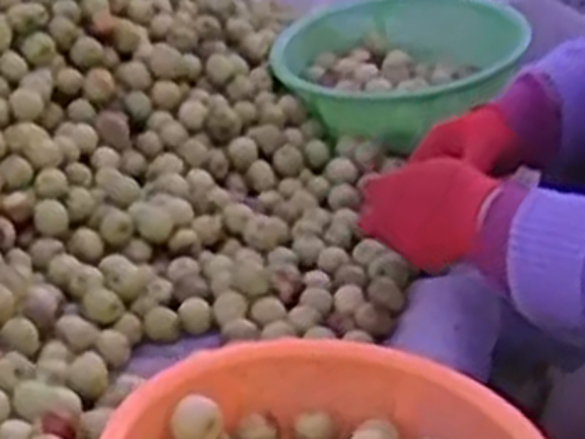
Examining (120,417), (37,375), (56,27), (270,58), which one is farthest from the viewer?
(270,58)

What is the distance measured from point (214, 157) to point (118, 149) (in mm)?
97

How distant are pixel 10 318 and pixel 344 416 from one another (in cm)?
27.0

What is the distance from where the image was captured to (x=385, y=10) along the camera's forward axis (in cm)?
163.9

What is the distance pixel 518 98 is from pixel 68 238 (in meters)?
0.430

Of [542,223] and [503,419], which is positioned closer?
[503,419]

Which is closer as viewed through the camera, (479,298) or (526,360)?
(479,298)

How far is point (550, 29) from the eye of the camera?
2542 millimetres

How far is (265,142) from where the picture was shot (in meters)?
1.342

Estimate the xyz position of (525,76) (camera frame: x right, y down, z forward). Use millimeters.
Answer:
(212, -130, 1169)

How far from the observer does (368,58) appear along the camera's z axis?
1.517 m

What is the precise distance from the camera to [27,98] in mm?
1252

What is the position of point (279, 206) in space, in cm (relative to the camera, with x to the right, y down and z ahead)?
(-1.3, -1.2, 126.2)

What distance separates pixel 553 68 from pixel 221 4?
54.1 centimetres

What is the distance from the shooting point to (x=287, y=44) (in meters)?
1.504

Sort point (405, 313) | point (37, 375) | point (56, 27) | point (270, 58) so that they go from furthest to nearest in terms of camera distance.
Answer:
point (270, 58) > point (56, 27) > point (405, 313) > point (37, 375)

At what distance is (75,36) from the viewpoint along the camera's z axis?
4.372 ft

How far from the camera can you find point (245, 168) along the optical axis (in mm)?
1318

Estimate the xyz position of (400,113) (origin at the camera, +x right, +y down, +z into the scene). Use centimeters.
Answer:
(11.3, -11.0, 134.4)

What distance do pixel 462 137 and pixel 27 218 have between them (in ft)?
1.279

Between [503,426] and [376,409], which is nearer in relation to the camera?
[503,426]

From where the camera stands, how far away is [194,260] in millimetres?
1148

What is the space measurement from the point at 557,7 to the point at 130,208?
1.508 meters
